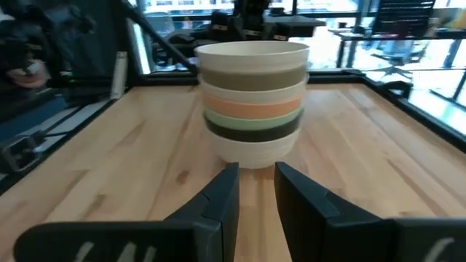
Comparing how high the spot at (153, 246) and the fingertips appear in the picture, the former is lower.
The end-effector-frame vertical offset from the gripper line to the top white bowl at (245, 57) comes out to 41 millimeters up.
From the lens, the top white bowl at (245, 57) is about 256 millimeters away.
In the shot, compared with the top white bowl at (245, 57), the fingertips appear lower.
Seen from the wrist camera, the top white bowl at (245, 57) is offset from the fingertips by 3 millimeters to the left.
